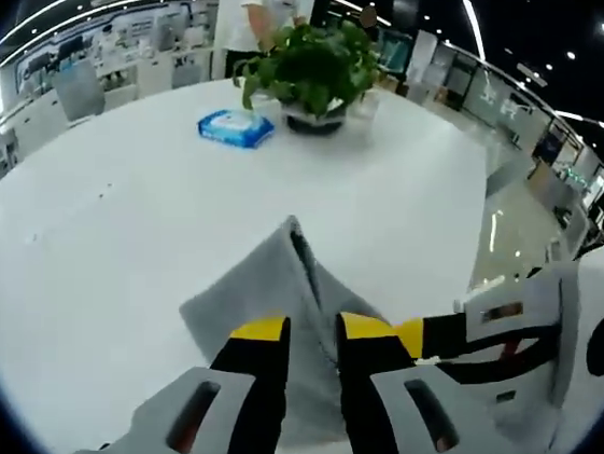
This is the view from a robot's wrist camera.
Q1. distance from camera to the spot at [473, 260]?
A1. 37.3cm

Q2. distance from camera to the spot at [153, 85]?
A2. 171.5cm

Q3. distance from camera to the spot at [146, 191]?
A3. 34.7cm

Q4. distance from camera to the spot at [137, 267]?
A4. 25.2cm

